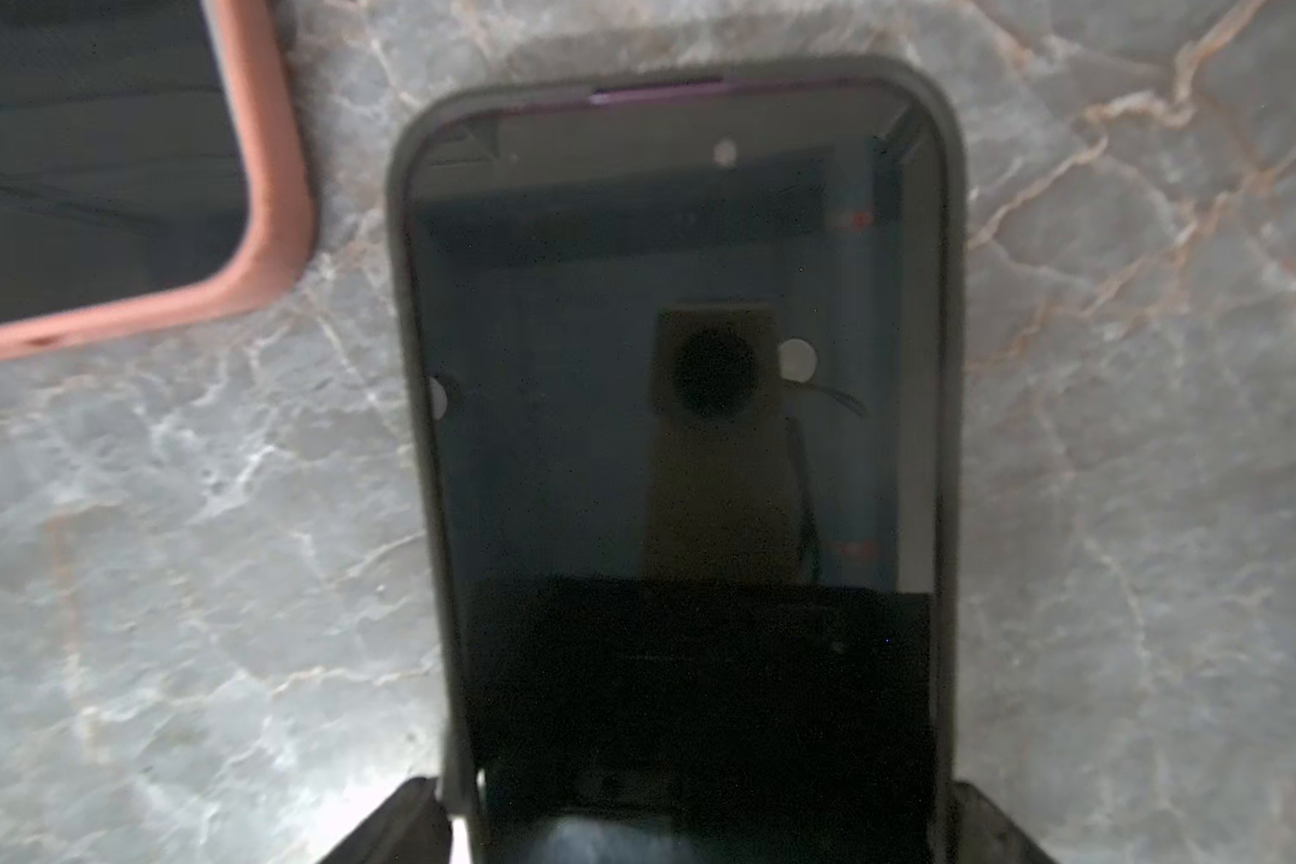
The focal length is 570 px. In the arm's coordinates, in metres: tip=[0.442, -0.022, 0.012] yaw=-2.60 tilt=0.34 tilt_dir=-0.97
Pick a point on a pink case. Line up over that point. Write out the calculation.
Pink case: pixel (261, 270)
Spot straight below the gripper: (700, 807)
Gap right in the image ~ -0.060 m
Gap up in the image ~ 0.078 m
Image right, in the arm's axes = (cos(yaw), sin(yaw)) = (cos(-2.60), sin(-2.60)) = (-0.857, -0.516)
Image up, in the arm's axes = (-sin(yaw), cos(yaw)) = (0.516, -0.857)
Move = gap right * image right + gap up * image up = -0.060 * (-0.857, -0.516) + 0.078 * (0.516, -0.857) = (0.092, -0.036) m
Goal = tip + move = (0.442, -0.022) + (0.092, -0.036) = (0.534, -0.058) m
Length of the move = sqrt(0.092**2 + (-0.036)**2) = 0.099 m
Lined up before the move (within 0.02 m)? 0.099 >= 0.02, so no
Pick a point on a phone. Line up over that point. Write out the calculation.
Phone: pixel (108, 198)
Spot straight below the gripper: (700, 807)
Gap right in the image ~ -0.078 m
Gap up in the image ~ 0.087 m
Image right, in the arm's axes = (cos(yaw), sin(yaw)) = (cos(-2.60), sin(-2.60)) = (-0.857, -0.516)
Image up, in the arm's axes = (-sin(yaw), cos(yaw)) = (0.516, -0.857)
Move = gap right * image right + gap up * image up = -0.078 * (-0.857, -0.516) + 0.087 * (0.516, -0.857) = (0.112, -0.034) m
Goal = tip + move = (0.442, -0.022) + (0.112, -0.034) = (0.554, -0.056) m
Length of the move = sqrt(0.112**2 + (-0.034)**2) = 0.117 m
Lined up before the move (within 0.02 m)? 0.117 >= 0.02, so no
